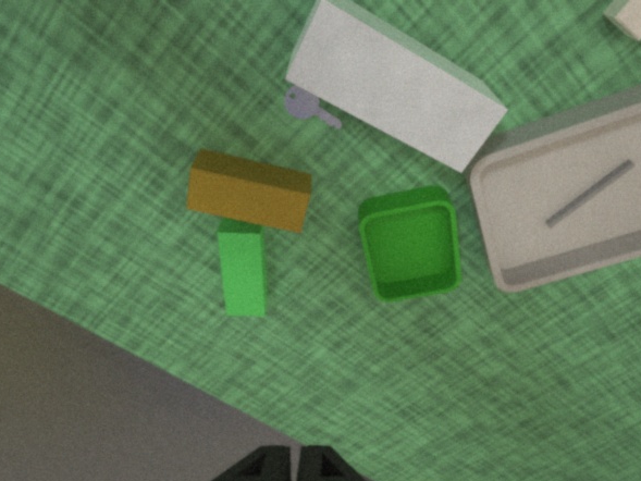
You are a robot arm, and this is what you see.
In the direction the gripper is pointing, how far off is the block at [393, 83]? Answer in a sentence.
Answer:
The block at [393, 83] lies ahead of the gripper tips, along the gripper axis, by 217 millimetres.
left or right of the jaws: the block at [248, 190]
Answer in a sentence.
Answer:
To center on the block at [248, 190], the arm must translate left.
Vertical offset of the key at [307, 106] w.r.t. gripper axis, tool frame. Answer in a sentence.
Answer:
Aligning the fingers with the key at [307, 106], as seen in the wrist camera, takes a vertical move of 85 millimetres up.
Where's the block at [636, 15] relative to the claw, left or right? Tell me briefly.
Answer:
Measured against the claw, the block at [636, 15] lies right.
